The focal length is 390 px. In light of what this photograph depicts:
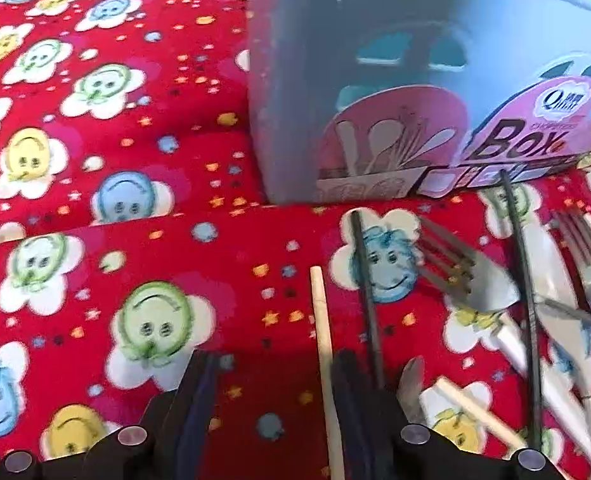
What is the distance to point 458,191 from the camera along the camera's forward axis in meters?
0.163

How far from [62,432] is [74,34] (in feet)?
0.687

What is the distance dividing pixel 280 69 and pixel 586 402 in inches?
6.76

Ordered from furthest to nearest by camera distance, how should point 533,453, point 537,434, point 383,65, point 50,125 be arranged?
point 50,125, point 537,434, point 383,65, point 533,453

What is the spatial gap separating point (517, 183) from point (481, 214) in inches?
1.43

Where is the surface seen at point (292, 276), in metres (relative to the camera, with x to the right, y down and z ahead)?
(-0.001, 0.013, 0.138)

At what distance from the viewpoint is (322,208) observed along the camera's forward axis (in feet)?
0.499

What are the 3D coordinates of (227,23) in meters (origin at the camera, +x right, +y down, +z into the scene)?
(-0.036, -0.120, 0.191)

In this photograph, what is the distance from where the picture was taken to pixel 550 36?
0.266ft

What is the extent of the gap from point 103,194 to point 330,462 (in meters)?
0.141

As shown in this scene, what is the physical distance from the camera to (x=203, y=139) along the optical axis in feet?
0.576

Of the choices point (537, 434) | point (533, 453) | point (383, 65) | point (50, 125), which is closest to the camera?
point (533, 453)

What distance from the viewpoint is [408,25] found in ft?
0.261

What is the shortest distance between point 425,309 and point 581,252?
8.7 centimetres

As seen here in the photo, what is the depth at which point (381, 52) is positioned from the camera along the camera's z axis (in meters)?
0.087

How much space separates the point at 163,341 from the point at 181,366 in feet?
0.034

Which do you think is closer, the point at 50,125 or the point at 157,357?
the point at 157,357

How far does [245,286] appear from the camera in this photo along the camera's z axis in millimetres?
135

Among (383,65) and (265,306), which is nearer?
(383,65)

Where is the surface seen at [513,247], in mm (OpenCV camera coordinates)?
(95, 2, 152)

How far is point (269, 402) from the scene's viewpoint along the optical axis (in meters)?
0.122

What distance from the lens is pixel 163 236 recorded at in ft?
0.467
